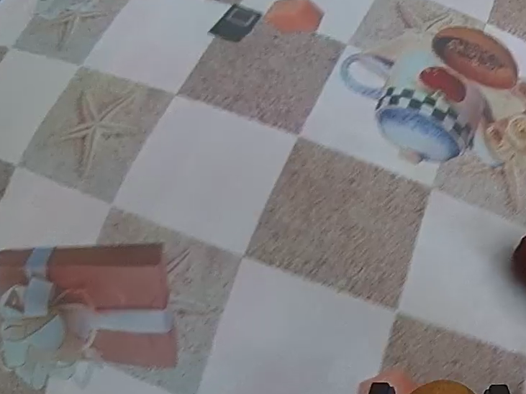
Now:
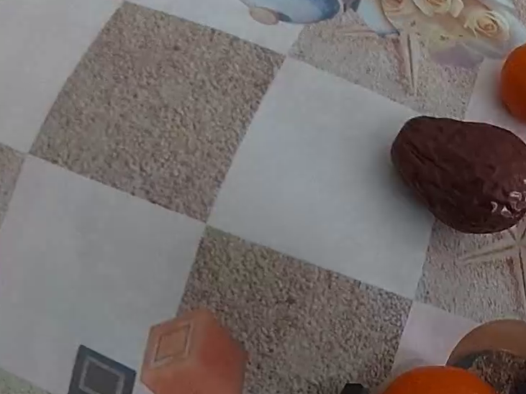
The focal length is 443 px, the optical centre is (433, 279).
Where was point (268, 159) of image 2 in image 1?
[432, 266]
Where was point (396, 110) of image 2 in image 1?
[510, 226]
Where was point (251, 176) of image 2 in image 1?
[422, 278]
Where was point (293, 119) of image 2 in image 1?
[444, 236]
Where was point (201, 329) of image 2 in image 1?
[396, 383]
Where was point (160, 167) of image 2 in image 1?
[358, 271]
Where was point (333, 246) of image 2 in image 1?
[479, 324]
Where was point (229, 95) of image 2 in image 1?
[398, 219]
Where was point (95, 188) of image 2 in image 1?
[308, 285]
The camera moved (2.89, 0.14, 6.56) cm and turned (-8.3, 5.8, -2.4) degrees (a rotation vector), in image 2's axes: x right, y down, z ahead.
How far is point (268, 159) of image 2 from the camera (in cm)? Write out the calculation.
In image 1: (432, 266)
Lens distortion: too large to triangulate
Depth ≈ 11.8 cm
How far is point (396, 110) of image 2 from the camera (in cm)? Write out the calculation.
In image 1: (510, 226)
Lens distortion: too large to triangulate
Depth ≈ 13.7 cm
